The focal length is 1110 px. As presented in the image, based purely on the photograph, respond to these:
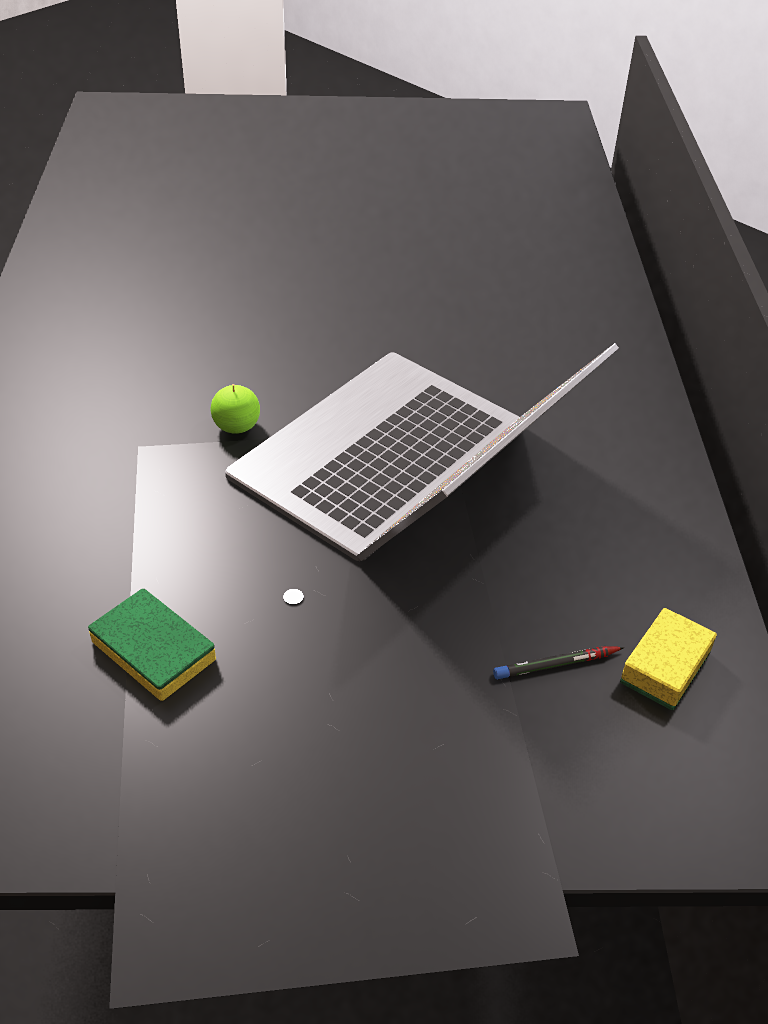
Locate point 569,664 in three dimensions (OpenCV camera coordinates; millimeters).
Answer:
(186, 153, 1115)

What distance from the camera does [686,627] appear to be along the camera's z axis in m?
1.117

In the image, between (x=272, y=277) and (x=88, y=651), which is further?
(x=272, y=277)

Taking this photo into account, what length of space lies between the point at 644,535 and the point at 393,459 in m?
0.302

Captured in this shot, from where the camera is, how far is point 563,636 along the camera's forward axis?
114.7cm

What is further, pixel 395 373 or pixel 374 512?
pixel 395 373

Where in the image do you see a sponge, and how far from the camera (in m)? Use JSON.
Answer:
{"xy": [152, 643], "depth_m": 1.094}

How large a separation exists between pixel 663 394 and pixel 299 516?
521mm

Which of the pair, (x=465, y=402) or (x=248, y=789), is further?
(x=465, y=402)

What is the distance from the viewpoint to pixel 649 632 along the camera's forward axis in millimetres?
1111

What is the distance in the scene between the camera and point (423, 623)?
45.40 inches

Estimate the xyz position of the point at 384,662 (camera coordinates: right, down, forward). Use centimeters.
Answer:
(0.1, 15.1, 111.6)

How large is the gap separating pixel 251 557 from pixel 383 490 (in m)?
0.174

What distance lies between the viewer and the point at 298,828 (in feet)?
3.222

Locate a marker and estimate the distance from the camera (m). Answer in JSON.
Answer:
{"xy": [554, 661], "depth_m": 1.109}

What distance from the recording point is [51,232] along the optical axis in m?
1.681

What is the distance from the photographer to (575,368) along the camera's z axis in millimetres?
1473

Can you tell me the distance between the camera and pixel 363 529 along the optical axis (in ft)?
4.036

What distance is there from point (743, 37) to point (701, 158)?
5.654 feet
